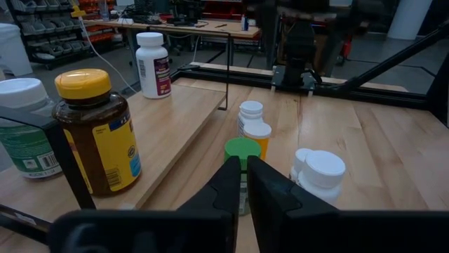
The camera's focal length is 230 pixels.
Operator: Camera-to-small white bottle at <151, 53> range in inches? Format: JSON
Robot: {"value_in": 18}
Operator: Does the small white bottle at <151, 53> fit in 1.2 inches of space side to side? Format: JSON
Robot: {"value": false}
Operator: Report the longest visible dimension of the small white bottle at <151, 53>. (Unit: inches) Format: JSON
Robot: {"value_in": 5}
Operator: Give me the range from the camera to the white cap at <22, 91>. (Unit: inches) Format: JSON
Robot: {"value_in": 9}
